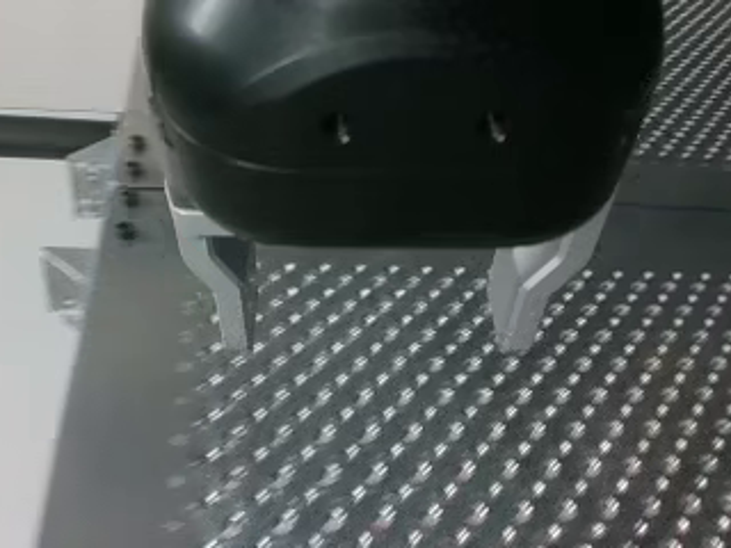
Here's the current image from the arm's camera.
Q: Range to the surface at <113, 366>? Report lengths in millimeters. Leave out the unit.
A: 314
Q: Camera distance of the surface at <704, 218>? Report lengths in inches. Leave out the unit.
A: 19.5
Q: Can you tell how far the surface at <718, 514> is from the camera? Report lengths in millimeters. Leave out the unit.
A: 312
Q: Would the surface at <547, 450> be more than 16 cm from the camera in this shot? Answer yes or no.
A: Yes.
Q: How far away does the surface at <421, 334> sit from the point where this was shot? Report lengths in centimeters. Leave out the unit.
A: 36.5
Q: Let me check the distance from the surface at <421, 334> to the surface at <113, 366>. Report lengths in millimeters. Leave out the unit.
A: 155
